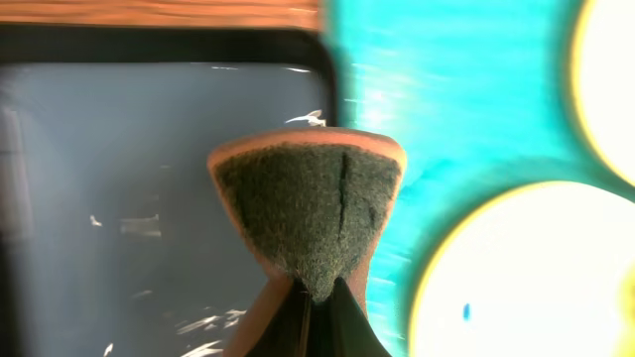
Please determine how far apart the spot at [577, 270] and the spot at [453, 151] are. [inches]
approx. 5.1 inches

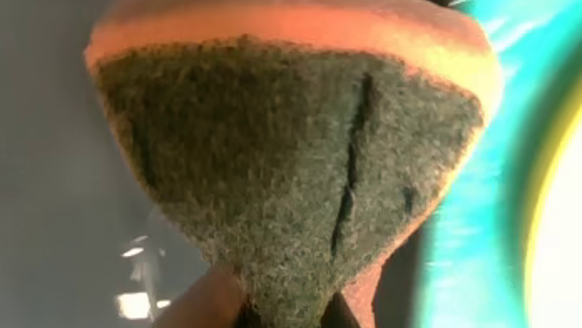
Please determine how far apart the spot at [7, 148] and the scouring sponge @ [291, 154] are. [inches]
approx. 4.2 inches

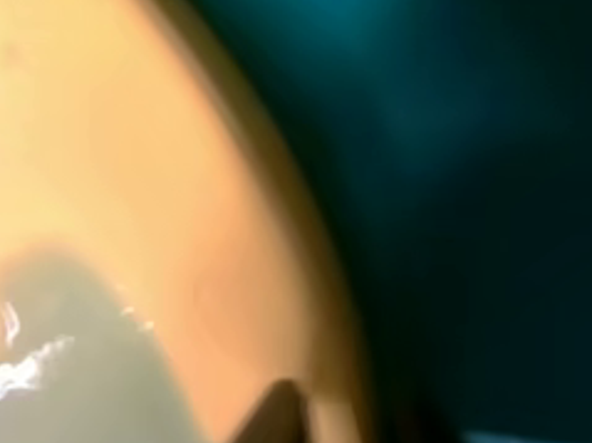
Please determine how far apart the spot at [16, 95] and the spot at [300, 414] are. [inches]
approx. 2.3 inches

